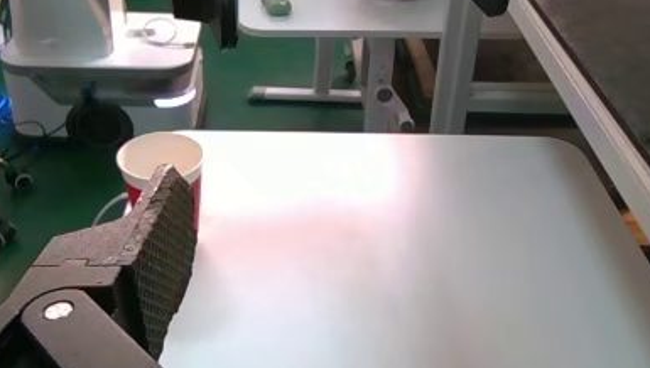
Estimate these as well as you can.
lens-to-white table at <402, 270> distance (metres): 0.80
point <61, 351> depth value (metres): 0.10
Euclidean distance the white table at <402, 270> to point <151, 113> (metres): 1.75
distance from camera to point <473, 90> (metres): 1.29
